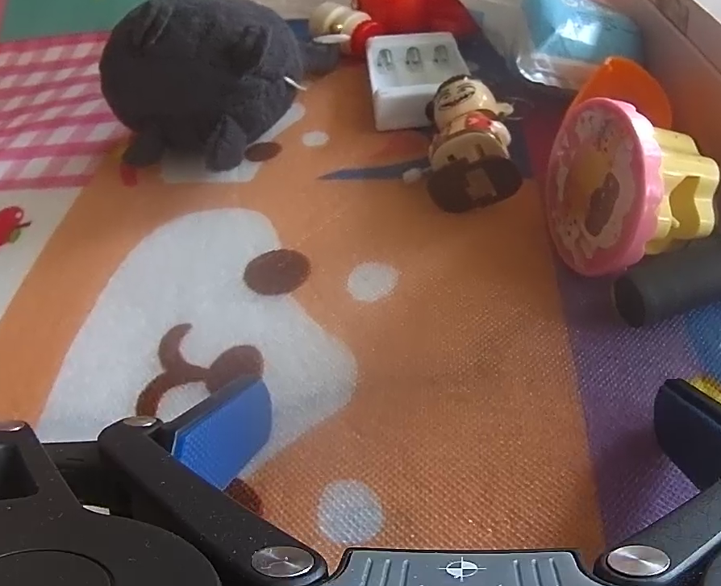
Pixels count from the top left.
How far back from the lens is point (606, 509)?
Options: 2.8 cm | 6.0 cm | 12.9 cm
12.9 cm
If I'm looking through this camera, how far away is point (36, 2)?
Options: 39.2 cm | 168.3 cm | 81.2 cm
39.2 cm
What's the camera's distance to point (41, 75)?
Options: 36.7 cm | 18.2 cm
36.7 cm
